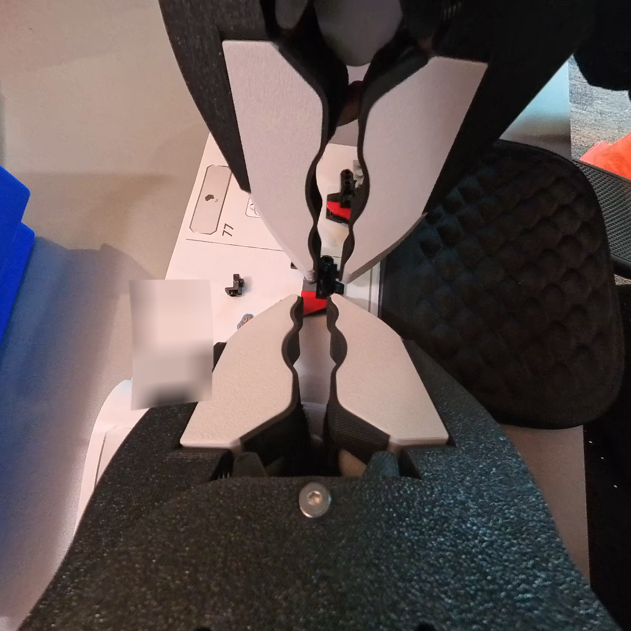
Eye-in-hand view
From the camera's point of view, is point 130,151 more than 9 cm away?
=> Yep.
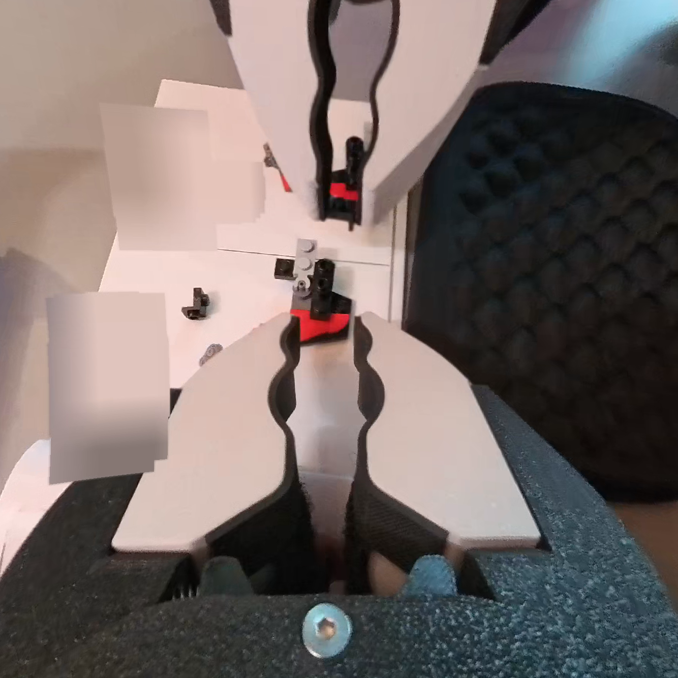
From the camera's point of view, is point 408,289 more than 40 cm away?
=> Nope.
